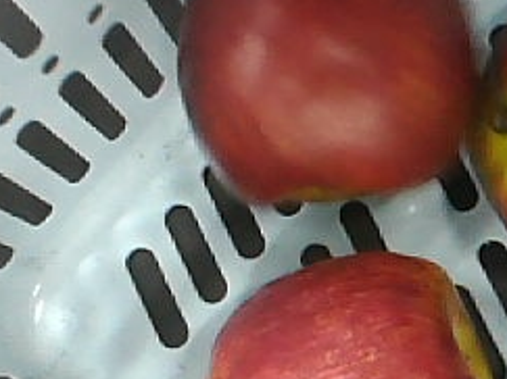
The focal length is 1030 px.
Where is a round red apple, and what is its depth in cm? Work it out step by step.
Position in the image: (326, 34)
Edge pixels: (178, 56), (464, 12)
Apparent size = √((464 − 178)² + (56 − 12)²) = 289 px
Actual size ≈ 7.2 cm
Depth = focal length × actual size ÷ apparent size = 1030 × 7.2 ÷ 289 = 25.7 cm
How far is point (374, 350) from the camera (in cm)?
24.0
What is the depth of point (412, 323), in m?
0.245
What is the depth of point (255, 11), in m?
0.236
